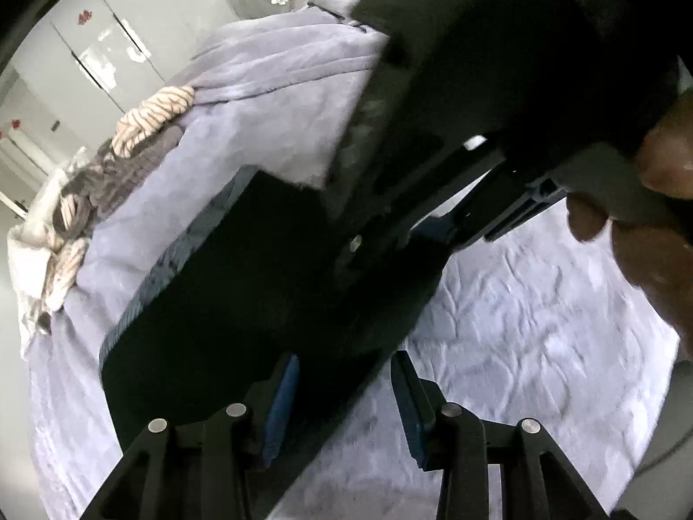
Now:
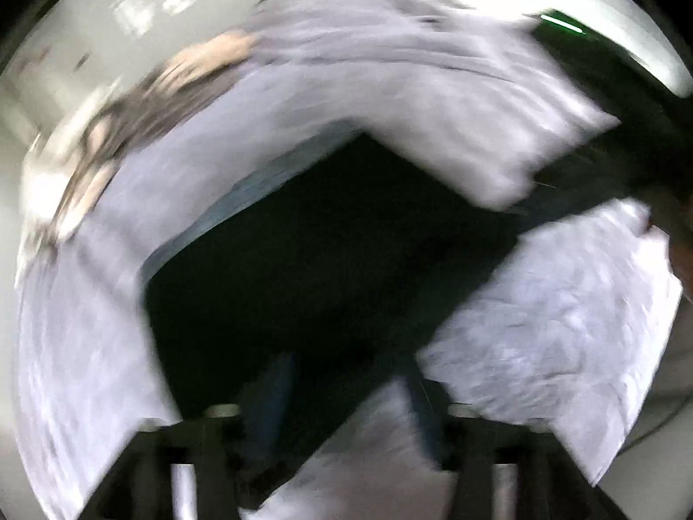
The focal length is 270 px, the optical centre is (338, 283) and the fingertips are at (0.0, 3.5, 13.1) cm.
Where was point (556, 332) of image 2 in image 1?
[532, 368]
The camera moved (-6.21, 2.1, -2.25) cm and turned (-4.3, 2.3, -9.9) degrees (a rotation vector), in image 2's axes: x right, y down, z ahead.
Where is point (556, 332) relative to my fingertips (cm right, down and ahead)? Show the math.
Same point in image 1: (532, 368)
Lens distortion: too large to triangulate
Depth by eye ≈ 15.5 cm
Right of the camera ≈ 16.8 cm
Down from the camera ≈ 3.8 cm
Offset = (right, down, depth) − fingertips = (16.8, 3.8, 15.5) − (0.0, 3.5, 13.1) = (16.8, 0.3, 2.4) cm
Is that point where the fingertips would close? no
